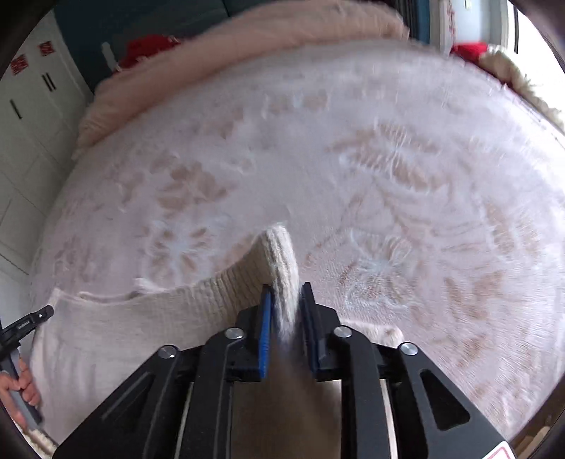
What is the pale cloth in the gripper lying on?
A bed with a floral cover
Please tell me the depth of the surface at (187, 298) as seen from the camera. Measure in m. Use a full sentence.
The distance from the camera to the surface at (187, 298) comes out to 0.169 m.
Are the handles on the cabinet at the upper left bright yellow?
No, the cabinet handles are dark.
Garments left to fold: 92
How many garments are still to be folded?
92 garments
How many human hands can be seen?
One hand
How far does the surface at (273, 127) lie from the point of view of this shot, in m? Use a full sentence.
By my estimate, the surface at (273, 127) is 0.286 m from the camera.
Verify: the surface at (356, 316) has smaller depth from the camera than the bedspread at (406, 177). True or false?
True.
